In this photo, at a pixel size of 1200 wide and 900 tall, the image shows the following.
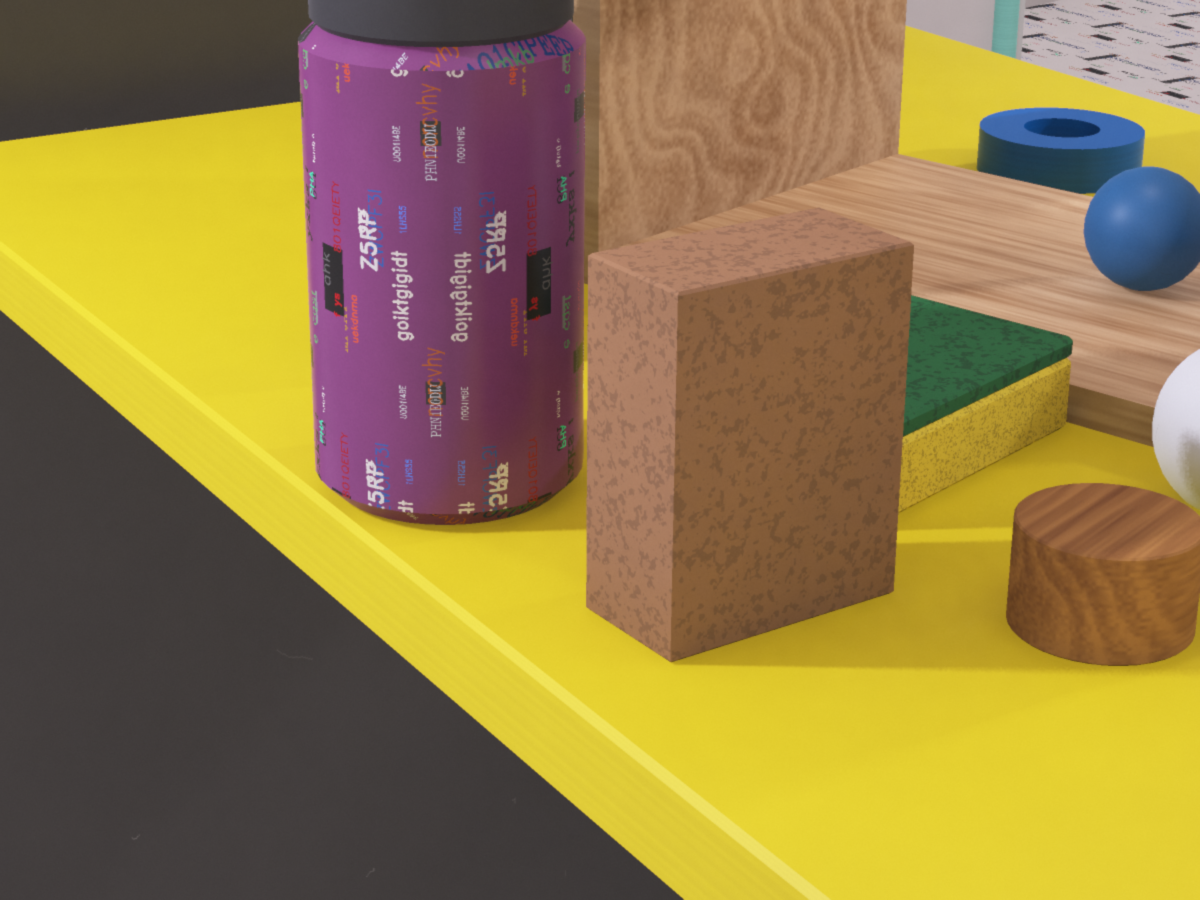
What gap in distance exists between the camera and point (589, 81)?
0.855 meters

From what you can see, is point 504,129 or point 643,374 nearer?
point 643,374

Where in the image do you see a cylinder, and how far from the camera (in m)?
(1104, 574), 0.596 m

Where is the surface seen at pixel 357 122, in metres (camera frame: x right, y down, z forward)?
(-0.064, -0.087, 0.639)

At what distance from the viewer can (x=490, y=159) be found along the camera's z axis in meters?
0.639

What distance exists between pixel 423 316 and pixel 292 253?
0.898 ft

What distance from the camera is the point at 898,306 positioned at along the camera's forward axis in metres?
0.610

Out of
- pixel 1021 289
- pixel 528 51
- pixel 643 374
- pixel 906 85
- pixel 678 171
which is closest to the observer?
pixel 643 374

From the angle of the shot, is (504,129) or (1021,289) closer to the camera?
(504,129)

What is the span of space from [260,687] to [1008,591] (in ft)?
2.335

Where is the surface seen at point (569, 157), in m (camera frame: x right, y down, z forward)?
(-0.008, -0.080, 0.659)

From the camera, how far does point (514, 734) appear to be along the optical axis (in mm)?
617

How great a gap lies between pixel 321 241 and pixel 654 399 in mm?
127

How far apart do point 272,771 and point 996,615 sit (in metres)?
0.730

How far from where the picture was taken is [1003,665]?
60.6 centimetres

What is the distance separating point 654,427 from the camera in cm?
58.8

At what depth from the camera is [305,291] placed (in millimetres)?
874

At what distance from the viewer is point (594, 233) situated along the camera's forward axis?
87.4 cm
